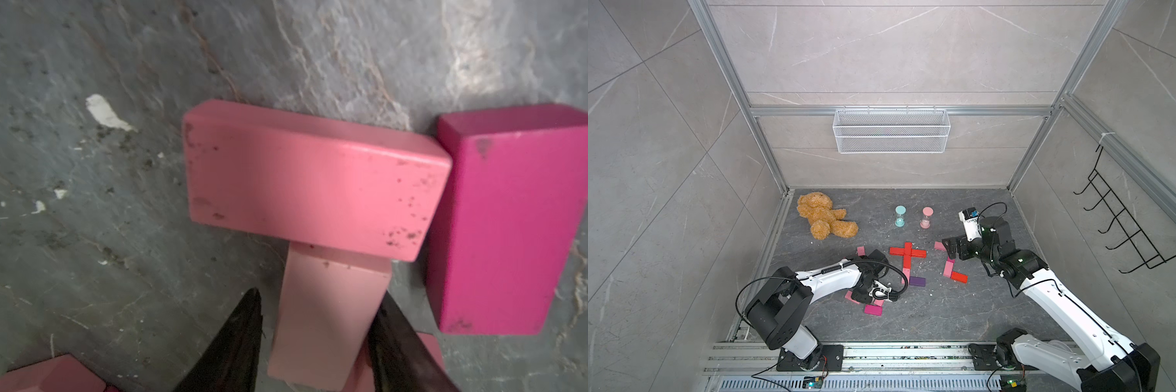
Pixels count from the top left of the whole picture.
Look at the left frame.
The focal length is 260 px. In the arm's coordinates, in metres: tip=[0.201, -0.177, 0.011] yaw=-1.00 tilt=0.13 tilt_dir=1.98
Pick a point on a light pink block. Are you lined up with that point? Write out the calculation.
Light pink block: pixel (326, 317)
Spot straight below the gripper: (314, 305)
Error right in the picture ≈ 0.004 m
Error up in the picture ≈ 0.014 m, ignoring height (the point only appears below the landing spot because of the viewpoint)
Picture right, in the arm's axes = (cos(yaw), sin(yaw)) = (cos(-1.00), sin(-1.00)) = (0.540, -0.841)
Picture up, in the arm's axes = (-sin(yaw), cos(yaw)) = (0.841, 0.540)
Move = error right · picture right + error up · picture up = 0.004 · (0.540, -0.841) + 0.014 · (0.841, 0.540) = (0.014, 0.004) m
Goal = tip + move = (0.201, -0.177) + (0.014, 0.004) = (0.215, -0.173) m
Length of the move = √(0.014² + 0.004²) = 0.015 m
Lined up (within 0.02 m)? 0.015 < 0.02, so yes
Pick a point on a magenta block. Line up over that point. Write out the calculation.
Magenta block: pixel (506, 217)
Spot straight below the gripper: (314, 305)
Error right in the picture ≈ 0.046 m
Error up in the picture ≈ 0.049 m
Picture right, in the arm's axes = (cos(yaw), sin(yaw)) = (cos(-1.00), sin(-1.00)) = (0.540, -0.841)
Picture up, in the arm's axes = (-sin(yaw), cos(yaw)) = (0.841, 0.540)
Move = error right · picture right + error up · picture up = 0.046 · (0.540, -0.841) + 0.049 · (0.841, 0.540) = (0.066, -0.012) m
Goal = tip + move = (0.201, -0.177) + (0.066, -0.012) = (0.267, -0.189) m
Length of the move = √(0.066² + (-0.012)²) = 0.067 m
Already lined up (within 0.02 m)? 0.067 ≥ 0.02, so no
